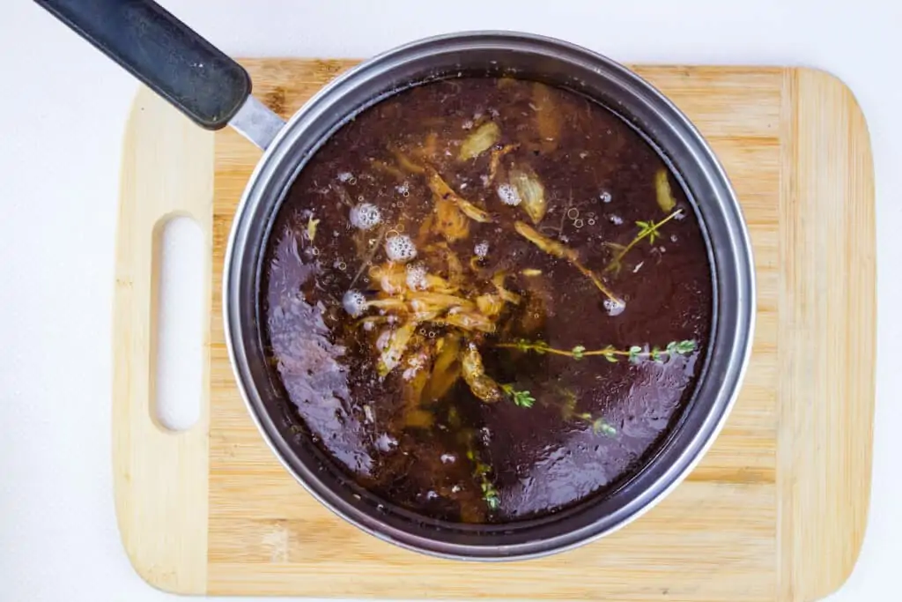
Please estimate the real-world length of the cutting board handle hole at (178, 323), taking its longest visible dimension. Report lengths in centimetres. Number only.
9.3
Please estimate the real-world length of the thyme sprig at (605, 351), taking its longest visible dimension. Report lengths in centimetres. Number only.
7.5
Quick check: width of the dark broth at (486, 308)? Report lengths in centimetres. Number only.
17.0
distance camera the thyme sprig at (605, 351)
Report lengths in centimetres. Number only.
47.1
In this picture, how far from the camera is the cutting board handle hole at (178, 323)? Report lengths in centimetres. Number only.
53.5
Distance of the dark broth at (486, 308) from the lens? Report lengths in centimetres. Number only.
47.1
